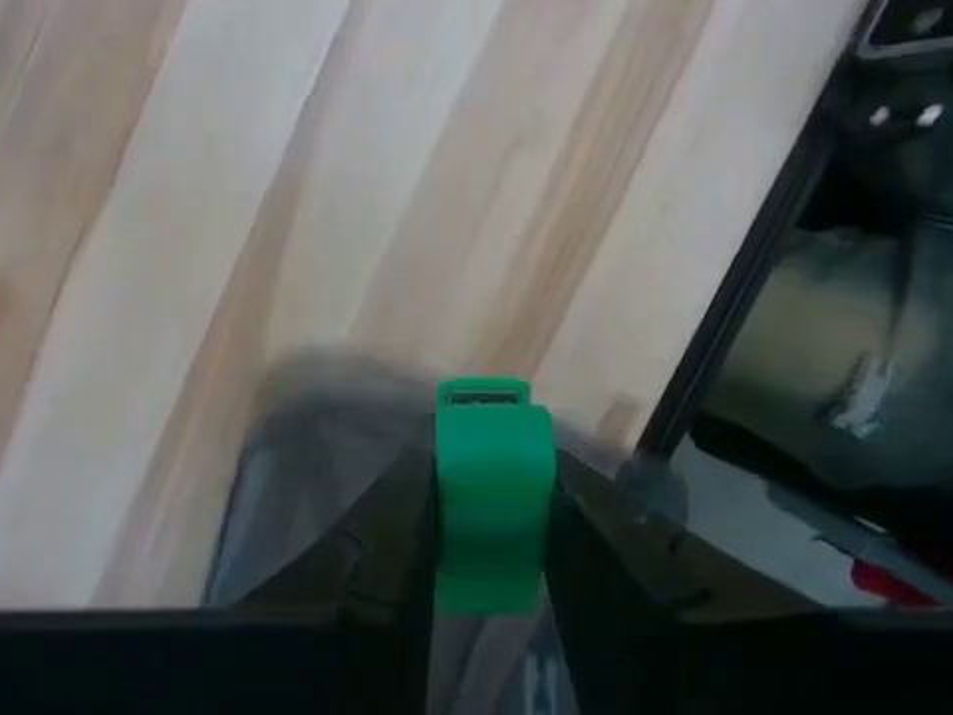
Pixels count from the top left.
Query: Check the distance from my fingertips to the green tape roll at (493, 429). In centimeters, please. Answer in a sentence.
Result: Right now, the green tape roll at (493, 429) is 1.8 cm from the gripper tips.
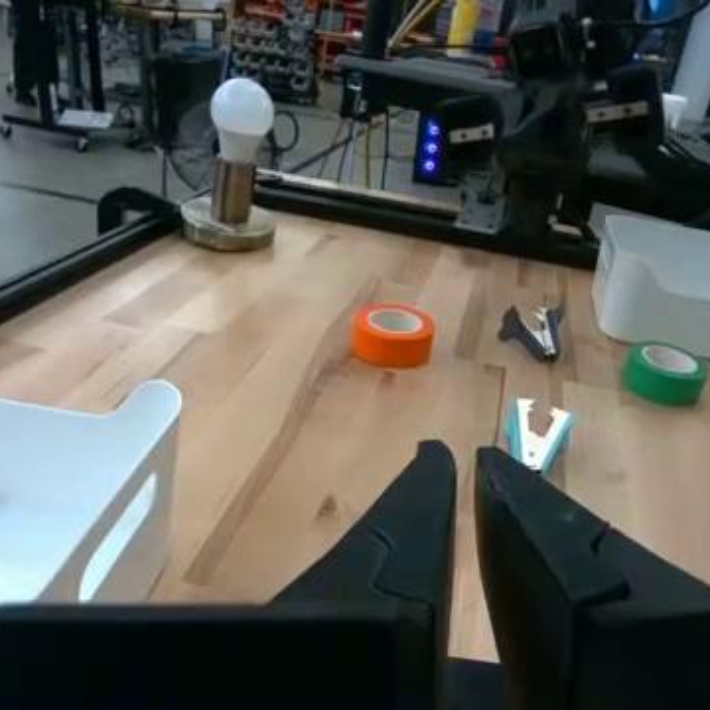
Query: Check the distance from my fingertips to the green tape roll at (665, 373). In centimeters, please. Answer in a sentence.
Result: Right now, the green tape roll at (665, 373) is 42.3 cm from the gripper tips.
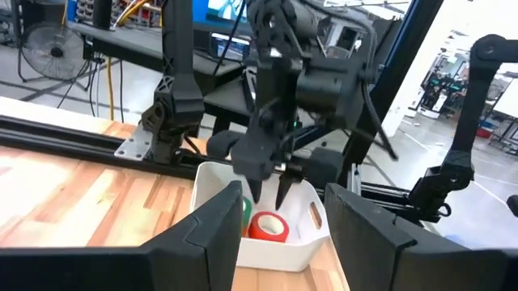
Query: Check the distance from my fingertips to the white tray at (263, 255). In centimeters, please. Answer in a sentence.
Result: Right now, the white tray at (263, 255) is 27.6 cm from the gripper tips.
